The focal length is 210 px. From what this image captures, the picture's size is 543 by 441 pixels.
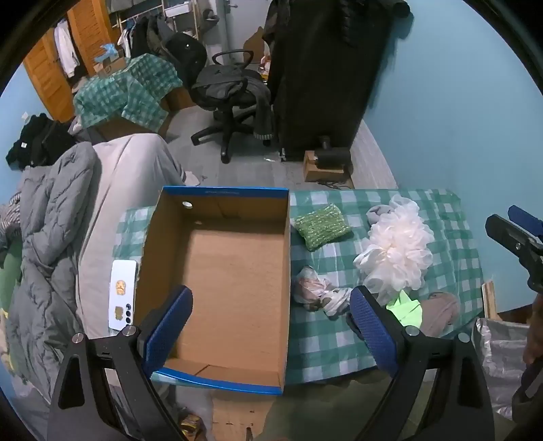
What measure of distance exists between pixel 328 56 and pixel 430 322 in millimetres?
1019

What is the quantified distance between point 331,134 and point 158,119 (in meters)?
1.238

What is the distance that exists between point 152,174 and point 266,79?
1233 millimetres

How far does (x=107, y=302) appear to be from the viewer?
0.578 metres

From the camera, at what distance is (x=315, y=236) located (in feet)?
1.333

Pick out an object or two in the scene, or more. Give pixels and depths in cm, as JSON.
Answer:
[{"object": "box", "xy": [221, 271], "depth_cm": 37.6}]

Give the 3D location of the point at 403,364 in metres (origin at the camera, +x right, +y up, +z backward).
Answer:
(0.049, -0.050, -0.053)

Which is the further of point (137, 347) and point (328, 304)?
point (328, 304)

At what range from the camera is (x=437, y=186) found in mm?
566

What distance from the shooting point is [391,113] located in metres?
0.742

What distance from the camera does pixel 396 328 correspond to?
6.9cm

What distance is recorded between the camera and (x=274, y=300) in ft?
1.162

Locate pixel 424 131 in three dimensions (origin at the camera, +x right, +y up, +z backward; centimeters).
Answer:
(59.3, 37.5, -57.0)

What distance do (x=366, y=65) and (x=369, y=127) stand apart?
375 mm

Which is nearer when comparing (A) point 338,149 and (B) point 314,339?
(B) point 314,339

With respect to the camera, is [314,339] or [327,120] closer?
[314,339]

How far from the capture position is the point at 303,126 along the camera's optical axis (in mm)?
1100

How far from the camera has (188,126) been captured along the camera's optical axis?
1.596 metres
